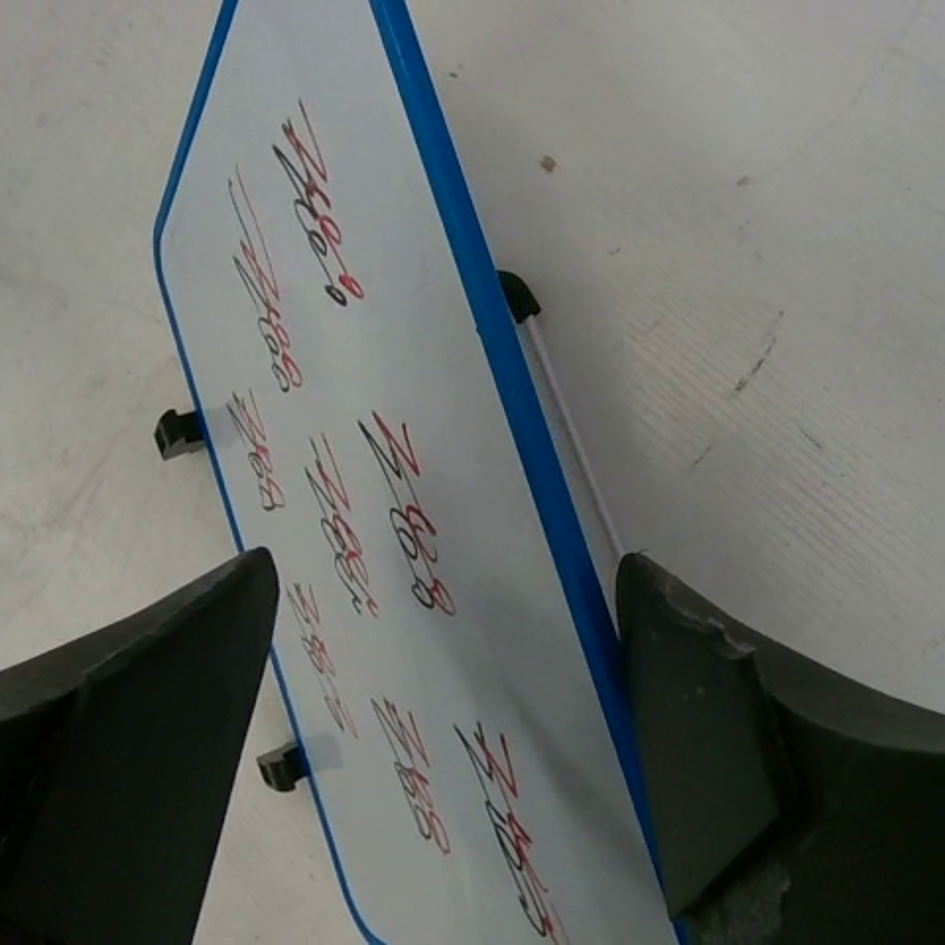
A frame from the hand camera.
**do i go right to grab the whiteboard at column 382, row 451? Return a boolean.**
false

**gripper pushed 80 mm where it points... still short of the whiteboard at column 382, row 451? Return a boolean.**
false

